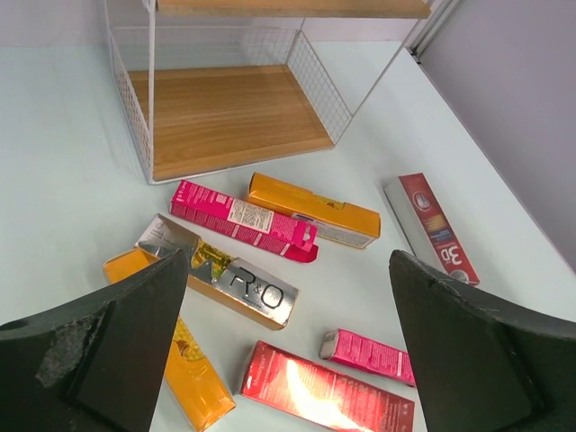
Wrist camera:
Input: Would the orange carton seen at (346, 224) remain out ahead of the end effector after it moves 160 mm forward?
Output: yes
Input: Q: lateral offset of the orange carton seen at (346, 224) from the end effector's fingertips.
Output: right 77 mm
Input: How far does the long pink carton seen at (276, 233) sit to either side of the jaws?
Output: left 16 mm
Input: What is the depth value of the long pink carton seen at (276, 233)?
Output: approx. 443 mm
